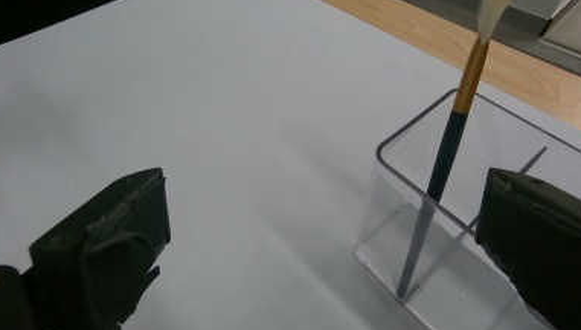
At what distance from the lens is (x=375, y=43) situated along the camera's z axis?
34.1 cm

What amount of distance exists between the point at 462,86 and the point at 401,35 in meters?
0.272

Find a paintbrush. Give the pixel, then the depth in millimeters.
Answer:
(446, 156), 152 millimeters

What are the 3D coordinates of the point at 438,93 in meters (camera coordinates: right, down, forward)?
(0.132, -0.063, 0.294)

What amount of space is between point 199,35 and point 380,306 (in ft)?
1.058

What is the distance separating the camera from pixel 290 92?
0.305 metres

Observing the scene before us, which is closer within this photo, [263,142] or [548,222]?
[548,222]

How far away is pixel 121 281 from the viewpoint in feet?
0.225

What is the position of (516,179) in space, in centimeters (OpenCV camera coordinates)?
(5.5, 0.4, 8.0)

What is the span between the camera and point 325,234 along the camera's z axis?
0.220 m

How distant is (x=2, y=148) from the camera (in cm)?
28.2

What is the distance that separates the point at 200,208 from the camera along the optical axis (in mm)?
237

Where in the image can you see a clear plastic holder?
(394, 190)

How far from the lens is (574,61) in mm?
1267

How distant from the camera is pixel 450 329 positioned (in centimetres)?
17.8

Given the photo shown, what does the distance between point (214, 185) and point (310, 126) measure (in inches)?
3.66

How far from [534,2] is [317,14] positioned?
1416mm

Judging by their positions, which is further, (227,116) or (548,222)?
(227,116)

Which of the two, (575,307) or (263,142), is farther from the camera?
(263,142)
